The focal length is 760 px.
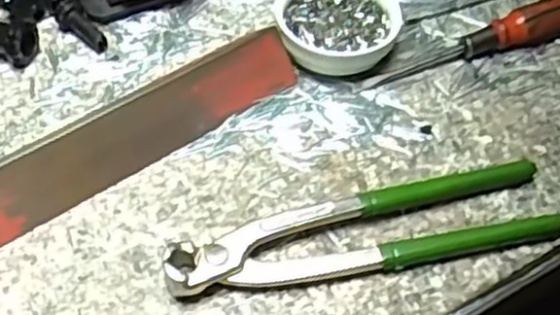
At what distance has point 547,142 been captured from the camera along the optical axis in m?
0.43

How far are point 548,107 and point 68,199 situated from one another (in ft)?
0.91

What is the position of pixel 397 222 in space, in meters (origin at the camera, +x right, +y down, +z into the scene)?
(0.060, 0.034, 0.395)

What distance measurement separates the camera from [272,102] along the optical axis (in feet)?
1.44

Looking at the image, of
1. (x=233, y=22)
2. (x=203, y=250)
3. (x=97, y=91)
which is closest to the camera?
(x=203, y=250)

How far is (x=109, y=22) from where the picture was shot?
47.4 centimetres

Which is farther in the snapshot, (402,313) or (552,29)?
(552,29)

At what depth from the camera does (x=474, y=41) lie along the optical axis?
470 millimetres

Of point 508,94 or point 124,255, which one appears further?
point 508,94

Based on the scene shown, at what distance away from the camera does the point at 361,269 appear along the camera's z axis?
37.4cm

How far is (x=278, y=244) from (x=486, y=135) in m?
0.14

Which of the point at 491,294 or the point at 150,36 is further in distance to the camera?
the point at 150,36

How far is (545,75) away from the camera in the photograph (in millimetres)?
472

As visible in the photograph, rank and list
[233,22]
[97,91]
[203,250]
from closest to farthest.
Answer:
[203,250], [97,91], [233,22]

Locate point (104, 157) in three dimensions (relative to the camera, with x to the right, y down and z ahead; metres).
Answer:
(-0.091, 0.000, 0.392)

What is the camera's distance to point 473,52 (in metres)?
0.47

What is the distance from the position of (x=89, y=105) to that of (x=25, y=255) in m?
0.10

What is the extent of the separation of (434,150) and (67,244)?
20.4 centimetres

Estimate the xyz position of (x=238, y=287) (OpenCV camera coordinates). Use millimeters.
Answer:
(-20, 62, 361)

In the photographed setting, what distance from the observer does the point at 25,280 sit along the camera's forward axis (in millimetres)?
359

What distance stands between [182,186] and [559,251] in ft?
0.65

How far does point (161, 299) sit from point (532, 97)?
0.819ft

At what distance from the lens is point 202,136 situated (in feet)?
1.38
